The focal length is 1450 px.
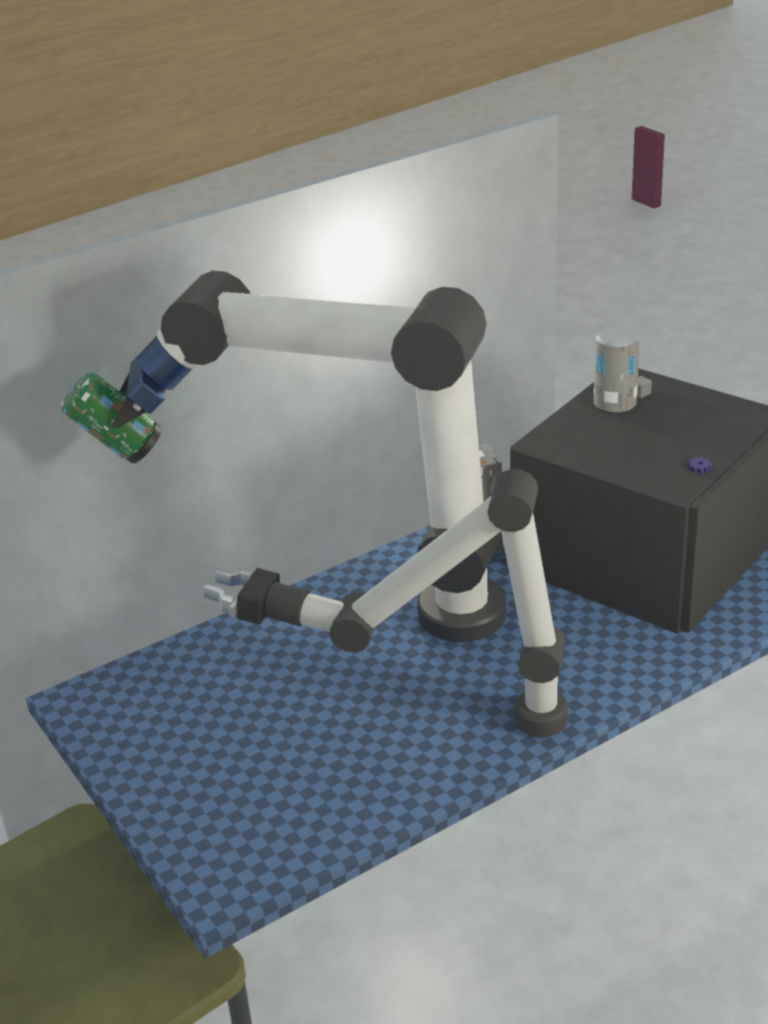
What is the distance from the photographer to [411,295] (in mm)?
2631

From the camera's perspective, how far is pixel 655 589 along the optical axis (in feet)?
7.018

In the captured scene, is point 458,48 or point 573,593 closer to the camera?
point 573,593

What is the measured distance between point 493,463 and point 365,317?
1.254 feet

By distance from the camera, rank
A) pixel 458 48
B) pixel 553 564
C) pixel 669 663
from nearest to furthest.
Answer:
pixel 669 663 < pixel 553 564 < pixel 458 48

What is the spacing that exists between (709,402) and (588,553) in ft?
1.049

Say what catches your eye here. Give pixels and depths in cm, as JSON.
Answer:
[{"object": "gear", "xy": [699, 465], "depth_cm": 210.6}, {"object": "can", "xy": [616, 369], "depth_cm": 221.3}]

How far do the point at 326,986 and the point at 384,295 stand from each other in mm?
1200

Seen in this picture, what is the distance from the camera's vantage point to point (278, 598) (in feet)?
6.393

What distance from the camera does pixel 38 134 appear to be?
204.13 inches

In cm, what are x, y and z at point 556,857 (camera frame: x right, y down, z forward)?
(31.6, 63.2, 265.8)

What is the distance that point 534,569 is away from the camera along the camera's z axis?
1851 millimetres

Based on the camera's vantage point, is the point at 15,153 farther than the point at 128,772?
Yes

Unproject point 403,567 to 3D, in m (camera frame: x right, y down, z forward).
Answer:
(0.025, 0.072, 1.886)

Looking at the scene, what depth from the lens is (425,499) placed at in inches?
113.46

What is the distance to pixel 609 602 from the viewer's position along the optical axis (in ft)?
7.253

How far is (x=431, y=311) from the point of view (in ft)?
6.297

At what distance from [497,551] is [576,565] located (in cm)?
16.8
